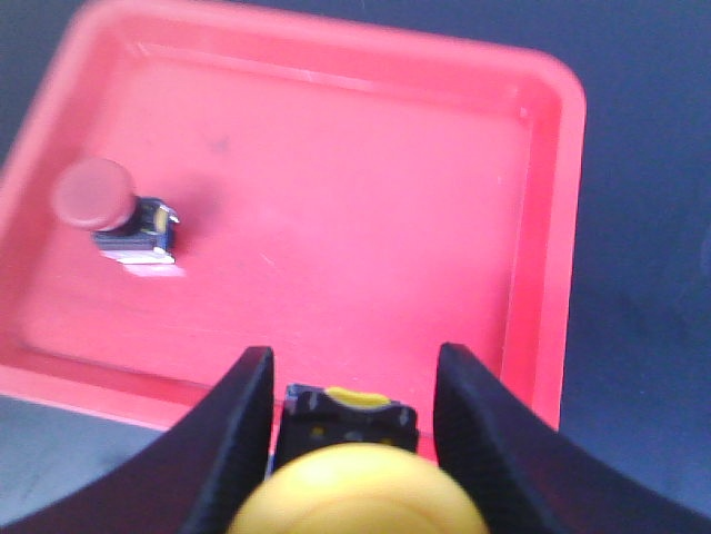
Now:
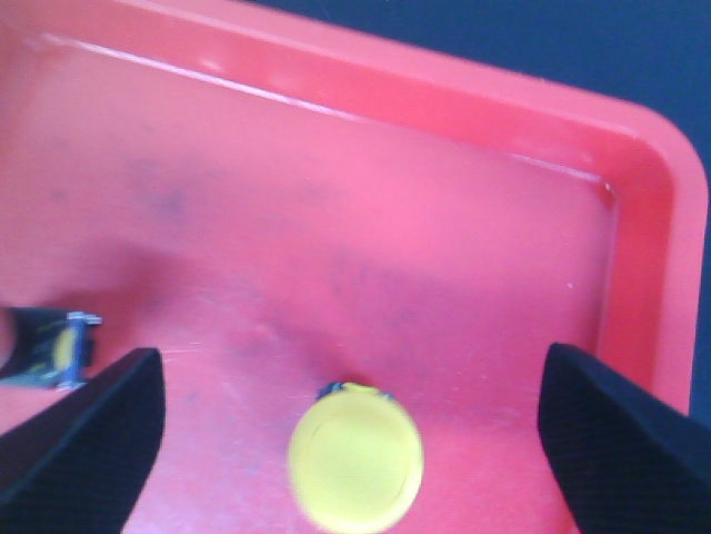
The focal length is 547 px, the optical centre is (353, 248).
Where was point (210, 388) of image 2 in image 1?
[252, 259]
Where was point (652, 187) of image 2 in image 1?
[553, 109]
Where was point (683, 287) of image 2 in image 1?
[572, 170]
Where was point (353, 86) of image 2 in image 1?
[343, 58]
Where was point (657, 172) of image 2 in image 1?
[555, 99]
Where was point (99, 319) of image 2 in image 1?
[177, 220]
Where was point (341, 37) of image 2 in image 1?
[332, 24]
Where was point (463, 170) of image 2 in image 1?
[424, 113]
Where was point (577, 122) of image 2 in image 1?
[497, 69]
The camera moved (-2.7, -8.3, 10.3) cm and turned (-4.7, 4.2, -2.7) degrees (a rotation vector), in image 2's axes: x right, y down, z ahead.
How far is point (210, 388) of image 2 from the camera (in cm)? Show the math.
Match in image 1: (252, 259)
Lens distortion: small
With the camera's turn undone = (252, 259) rotated by (4.7, -4.2, 2.7) degrees = (210, 208)
Disparity in y = 208 - 388 = -180 px
Pixels from centre = 208 - 248 = -40 px
Depth = (focal length * move down - pixels from centre * move ahead) / disparity = (547 * (-8.3) - (-40) * 10.3) / (-180) = (-4540.1 - (-412)) / (-180) = -4128.1 / (-180) = 22.9 cm
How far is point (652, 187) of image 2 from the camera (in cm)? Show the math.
Match in image 1: (553, 109)
Lens distortion: small
With the camera's turn undone = (553, 109) rotated by (4.7, -4.2, 2.7) degrees = (520, 73)
Disparity in x = 520 - 652 = -132 px
Pixels from centre = 520 - 353 = 167 px
Depth = (focal length * move right - pixels from centre * move ahead) / disparity = (547 * (-2.7) - 167 * 10.3) / (-132) = (-1476.9 - 1720.1) / (-132) = -3197 / (-132) = 24.2 cm
